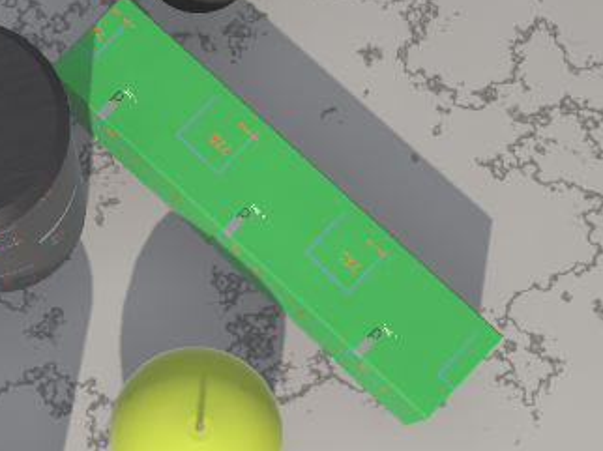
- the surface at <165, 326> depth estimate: 18.1 inches.
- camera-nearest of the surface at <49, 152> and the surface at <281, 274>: The surface at <49, 152>.
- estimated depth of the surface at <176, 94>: 17.5 inches.
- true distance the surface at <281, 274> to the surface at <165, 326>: 2.3 inches.
